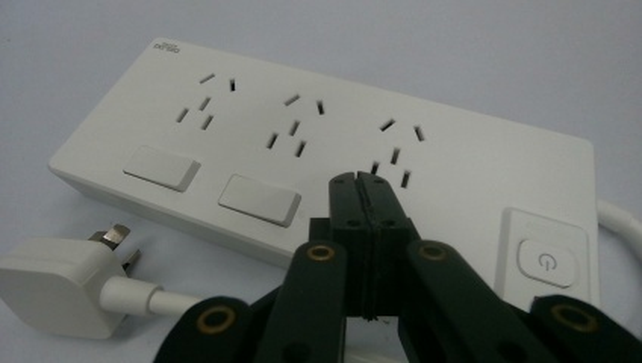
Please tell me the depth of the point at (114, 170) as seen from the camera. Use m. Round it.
0.13
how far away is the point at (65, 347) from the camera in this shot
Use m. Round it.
0.13
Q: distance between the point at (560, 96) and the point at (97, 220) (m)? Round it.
0.24
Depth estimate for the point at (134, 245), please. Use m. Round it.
0.15
